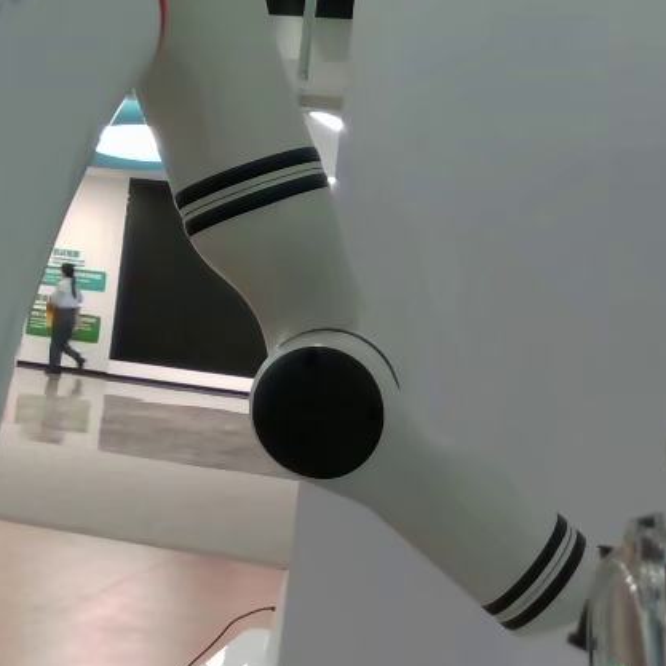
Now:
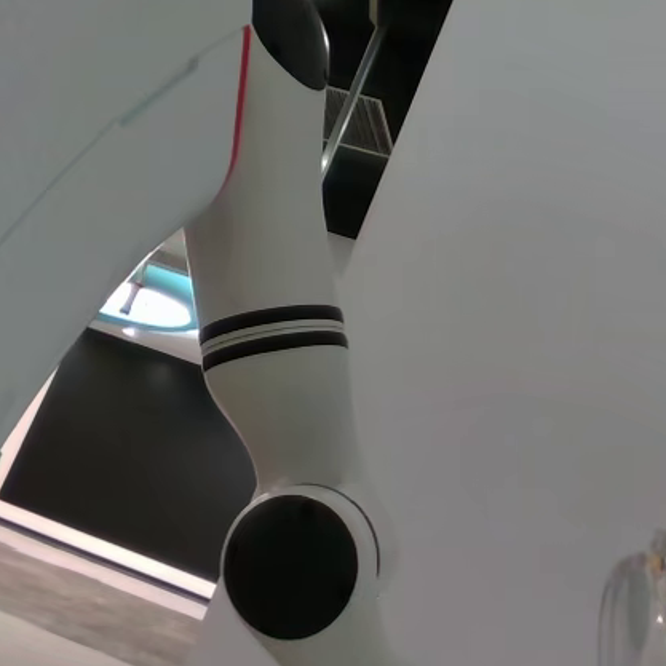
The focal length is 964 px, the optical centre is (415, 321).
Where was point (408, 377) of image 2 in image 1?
[438, 169]
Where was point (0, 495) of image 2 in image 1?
[112, 356]
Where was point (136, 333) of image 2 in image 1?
hidden
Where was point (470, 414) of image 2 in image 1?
[510, 191]
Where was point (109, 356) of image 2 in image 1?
[169, 203]
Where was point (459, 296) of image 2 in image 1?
[471, 69]
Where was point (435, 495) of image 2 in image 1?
[493, 281]
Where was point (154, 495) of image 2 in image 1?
[250, 324]
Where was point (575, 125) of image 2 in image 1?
out of view
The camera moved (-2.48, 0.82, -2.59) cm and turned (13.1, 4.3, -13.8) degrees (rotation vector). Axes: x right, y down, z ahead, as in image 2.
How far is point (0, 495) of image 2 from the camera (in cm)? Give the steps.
In image 1: (112, 356)
Lens distortion: small
With the camera's turn undone = (112, 356) rotated by (-13.1, -4.3, 13.8) degrees = (-5, 497)
Disparity in x = -5 - 0 = -5 px, too small to triangulate
Estimated depth ~ 473.4 cm
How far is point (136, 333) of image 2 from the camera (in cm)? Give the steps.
In image 1: hidden, so can't triangulate
Estimated depth ~ 486.0 cm
